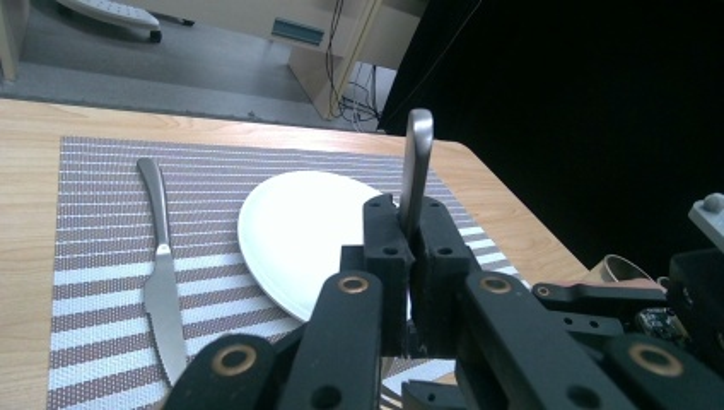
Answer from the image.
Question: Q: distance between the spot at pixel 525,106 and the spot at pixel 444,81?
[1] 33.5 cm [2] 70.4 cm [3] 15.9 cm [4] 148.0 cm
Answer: 1

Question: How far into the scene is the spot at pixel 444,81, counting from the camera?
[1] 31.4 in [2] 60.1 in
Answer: 2

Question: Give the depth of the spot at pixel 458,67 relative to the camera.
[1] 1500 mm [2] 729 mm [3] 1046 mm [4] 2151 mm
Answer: 1

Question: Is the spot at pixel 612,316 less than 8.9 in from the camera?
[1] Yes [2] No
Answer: 1

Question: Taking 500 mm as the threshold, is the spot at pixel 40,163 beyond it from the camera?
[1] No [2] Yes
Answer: 1

